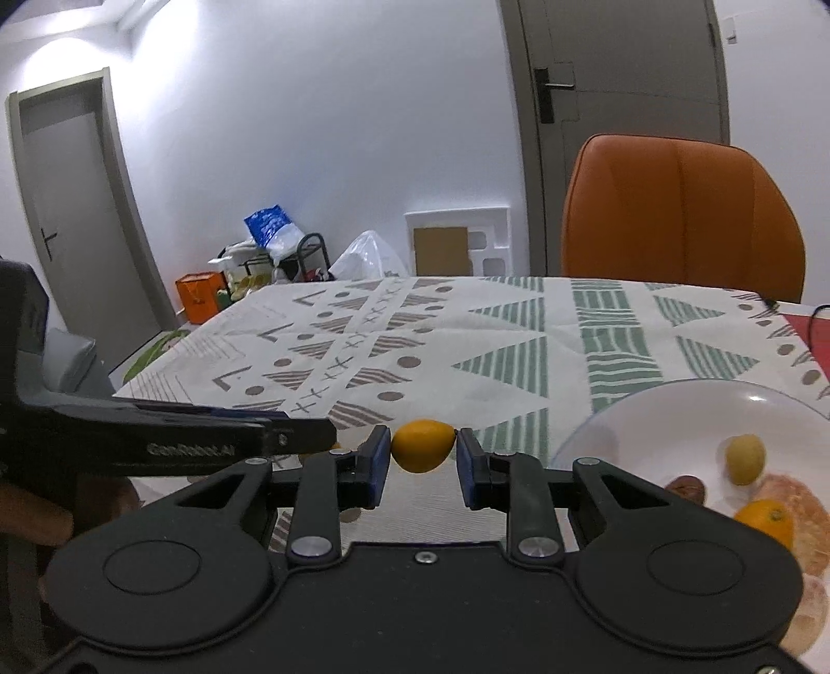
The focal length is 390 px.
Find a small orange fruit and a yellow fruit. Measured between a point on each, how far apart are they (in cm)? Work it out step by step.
Small orange fruit: pixel (423, 445), depth ≈ 12.6 cm
Yellow fruit: pixel (745, 459), depth ≈ 14.8 cm
Offset across the image ≈ 17.5 cm
Depth offset = 14.8 − 12.6 = 2.2 cm
Straight-line distance = √(offset across the image² + depth offset²) = √(17.5² + 2.2²) = 17.6 cm
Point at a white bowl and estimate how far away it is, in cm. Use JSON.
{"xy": [648, 415], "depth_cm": 18.3}
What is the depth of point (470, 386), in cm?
27.8
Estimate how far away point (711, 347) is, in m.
0.262
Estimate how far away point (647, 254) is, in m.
0.557
